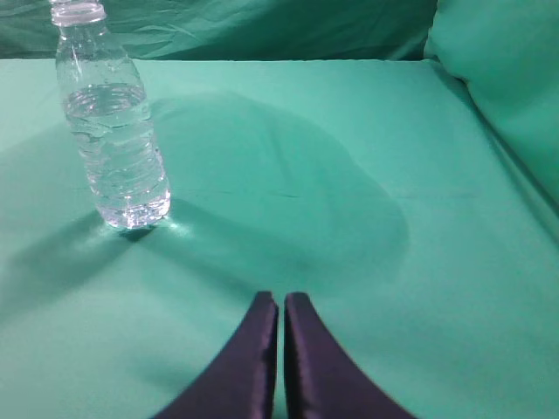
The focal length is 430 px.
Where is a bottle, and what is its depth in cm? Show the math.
Position in the image: (106, 105)
Opposite edges: (68, 121), (146, 99)
Size in the image = sqrt((146 - 68)**2 + (121 - 99)**2) = 81 px
True size ~ 5.1 cm
Distance = focal length * true size / size in the image = 430 * 5.1 / 81 = 27.1 cm
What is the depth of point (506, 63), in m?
0.423
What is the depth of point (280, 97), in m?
0.546
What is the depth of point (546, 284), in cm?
29.9
